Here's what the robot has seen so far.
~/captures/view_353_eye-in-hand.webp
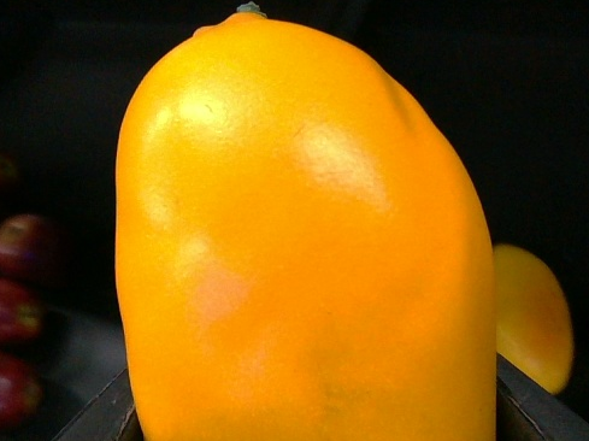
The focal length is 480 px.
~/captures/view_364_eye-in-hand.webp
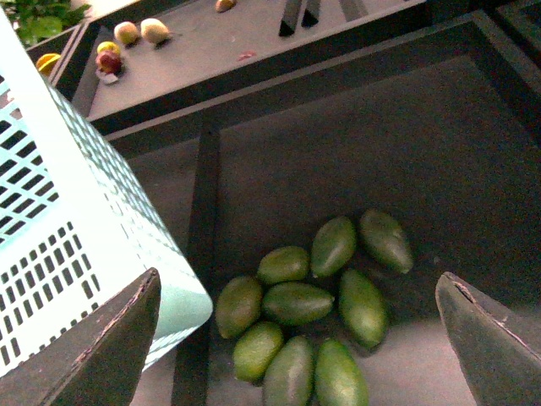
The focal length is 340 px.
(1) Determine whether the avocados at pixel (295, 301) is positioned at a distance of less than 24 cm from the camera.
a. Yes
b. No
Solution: b
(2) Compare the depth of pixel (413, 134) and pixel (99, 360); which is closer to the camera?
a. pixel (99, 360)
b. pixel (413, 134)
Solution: a
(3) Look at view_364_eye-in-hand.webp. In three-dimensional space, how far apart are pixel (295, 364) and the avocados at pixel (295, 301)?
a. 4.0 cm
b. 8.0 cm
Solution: b
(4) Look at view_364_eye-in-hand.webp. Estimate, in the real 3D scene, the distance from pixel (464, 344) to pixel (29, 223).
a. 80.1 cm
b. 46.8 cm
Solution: b
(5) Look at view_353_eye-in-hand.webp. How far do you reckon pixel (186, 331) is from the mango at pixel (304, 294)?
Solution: 1.7 cm.
